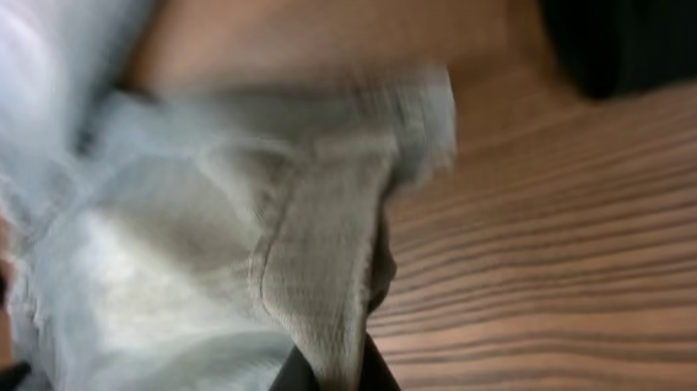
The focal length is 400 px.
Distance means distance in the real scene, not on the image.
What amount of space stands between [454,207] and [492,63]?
0.255 feet

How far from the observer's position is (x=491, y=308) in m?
0.232

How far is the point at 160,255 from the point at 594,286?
0.991 ft

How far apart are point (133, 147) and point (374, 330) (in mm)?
237

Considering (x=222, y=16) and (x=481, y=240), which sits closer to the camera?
(x=481, y=240)

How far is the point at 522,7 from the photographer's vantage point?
18.4 centimetres

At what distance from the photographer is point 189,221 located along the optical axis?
30.2 cm

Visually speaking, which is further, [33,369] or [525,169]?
[33,369]

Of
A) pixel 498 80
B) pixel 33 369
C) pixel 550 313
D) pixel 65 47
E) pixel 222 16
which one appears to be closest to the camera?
pixel 498 80

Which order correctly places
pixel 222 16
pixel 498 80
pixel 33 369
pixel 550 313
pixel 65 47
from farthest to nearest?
1. pixel 33 369
2. pixel 65 47
3. pixel 222 16
4. pixel 550 313
5. pixel 498 80

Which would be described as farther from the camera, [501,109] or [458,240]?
[458,240]

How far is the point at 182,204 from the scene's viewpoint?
0.993ft

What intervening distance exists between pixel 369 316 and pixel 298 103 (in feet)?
0.488

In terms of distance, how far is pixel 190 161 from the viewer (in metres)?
0.292

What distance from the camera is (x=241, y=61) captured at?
10.21 inches

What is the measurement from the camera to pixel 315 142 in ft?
0.794

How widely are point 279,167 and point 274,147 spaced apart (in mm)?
13

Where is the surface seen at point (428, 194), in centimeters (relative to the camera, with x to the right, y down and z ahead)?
(4.6, -0.1, 22.9)

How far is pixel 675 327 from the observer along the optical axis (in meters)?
0.192

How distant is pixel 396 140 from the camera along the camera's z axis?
0.223 meters

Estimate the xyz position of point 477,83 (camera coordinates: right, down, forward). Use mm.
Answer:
(65, -56, 201)

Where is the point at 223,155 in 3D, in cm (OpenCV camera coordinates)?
(-8.6, -2.8, 27.3)

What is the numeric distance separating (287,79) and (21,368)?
0.426 metres
